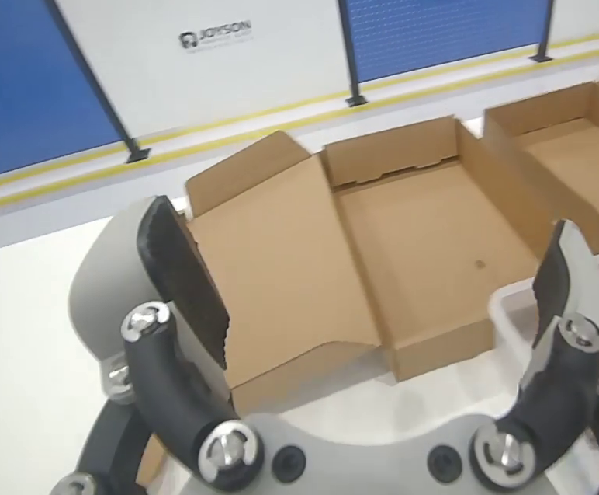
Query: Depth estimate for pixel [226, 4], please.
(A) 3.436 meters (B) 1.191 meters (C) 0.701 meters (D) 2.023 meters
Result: D
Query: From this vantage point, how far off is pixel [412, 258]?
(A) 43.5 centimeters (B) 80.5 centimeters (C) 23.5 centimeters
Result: A
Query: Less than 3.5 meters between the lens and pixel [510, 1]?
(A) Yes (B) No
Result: A
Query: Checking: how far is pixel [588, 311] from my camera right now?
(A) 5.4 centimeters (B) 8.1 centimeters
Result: B
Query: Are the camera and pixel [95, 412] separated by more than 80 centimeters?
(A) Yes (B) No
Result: B
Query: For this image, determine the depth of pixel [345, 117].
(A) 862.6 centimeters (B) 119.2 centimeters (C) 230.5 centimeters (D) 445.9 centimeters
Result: C
